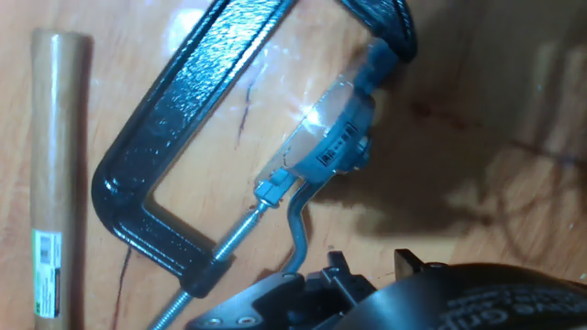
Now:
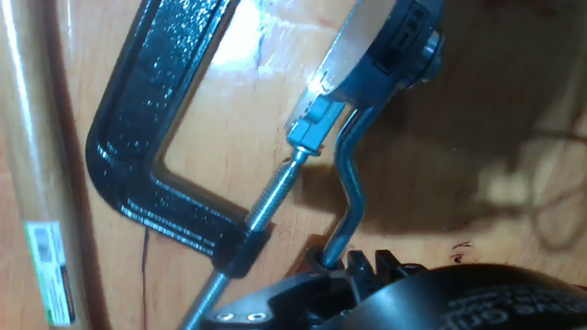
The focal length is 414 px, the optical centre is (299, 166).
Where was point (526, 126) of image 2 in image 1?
[443, 223]
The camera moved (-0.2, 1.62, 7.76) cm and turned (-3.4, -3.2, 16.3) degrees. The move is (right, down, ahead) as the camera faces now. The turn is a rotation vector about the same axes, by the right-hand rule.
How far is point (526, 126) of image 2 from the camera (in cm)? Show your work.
In image 1: (443, 223)
Lens distortion: small
Corrected for the turn = (443, 223) rotated by (3.4, 3.2, -16.3) degrees = (476, 153)
Shift in x = 476 - 526 = -50 px
Pixels from centre = 476 - 299 = 177 px
Depth = (focal length * move right - pixels from centre * move ahead) / shift = (414 * (-0.2) - 177 * 7.76) / (-50) = (-82.8 - 1373.52) / (-50) = -1456.32 / (-50) = 29.1 cm
